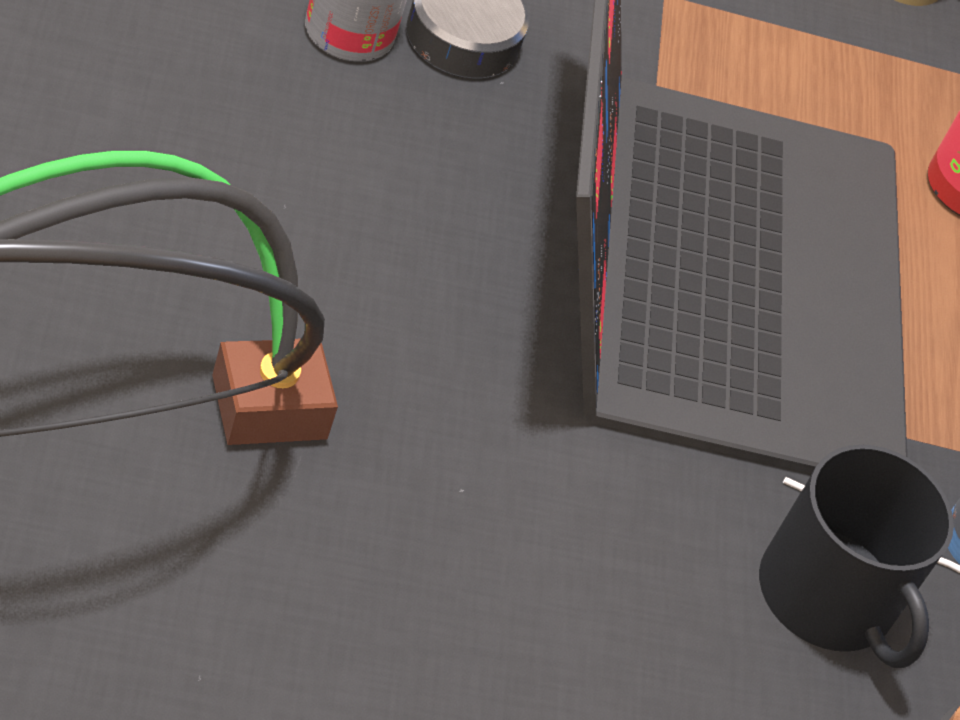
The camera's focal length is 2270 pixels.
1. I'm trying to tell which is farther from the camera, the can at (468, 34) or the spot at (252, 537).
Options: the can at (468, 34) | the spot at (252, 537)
the can at (468, 34)
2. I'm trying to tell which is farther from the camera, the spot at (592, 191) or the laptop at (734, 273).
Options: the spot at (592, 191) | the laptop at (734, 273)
the laptop at (734, 273)
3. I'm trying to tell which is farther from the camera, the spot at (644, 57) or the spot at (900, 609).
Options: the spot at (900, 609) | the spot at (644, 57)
the spot at (644, 57)
